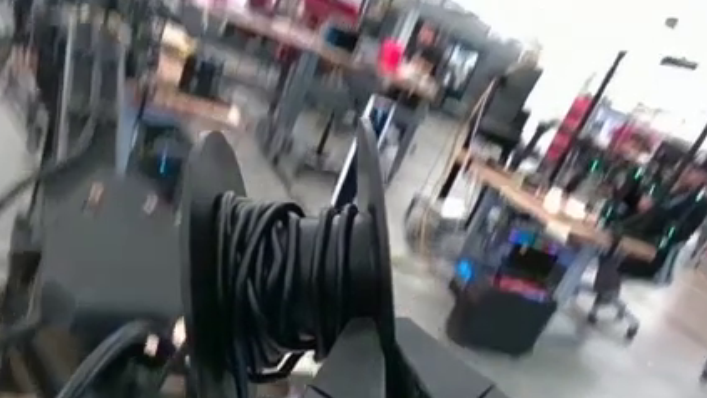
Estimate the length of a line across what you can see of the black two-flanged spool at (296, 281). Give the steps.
Physical span ≈ 4.1 cm
Edge pixels: (182, 290), (390, 275)
Span in the image = √((390 - 182)² + (290 - 275)²) = 209 px
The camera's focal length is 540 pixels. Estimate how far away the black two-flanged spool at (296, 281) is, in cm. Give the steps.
Distance = focal length · physical span / span in the image = 540 · 4.1 / 209 = 10.6 cm
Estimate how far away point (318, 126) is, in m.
5.05
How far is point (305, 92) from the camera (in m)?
4.44
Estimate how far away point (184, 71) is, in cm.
218.2
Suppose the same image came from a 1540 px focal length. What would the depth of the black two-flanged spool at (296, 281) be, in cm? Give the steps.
Distance = focal length · physical span / span in the image = 1540 · 4.1 / 209 = 30.2 cm
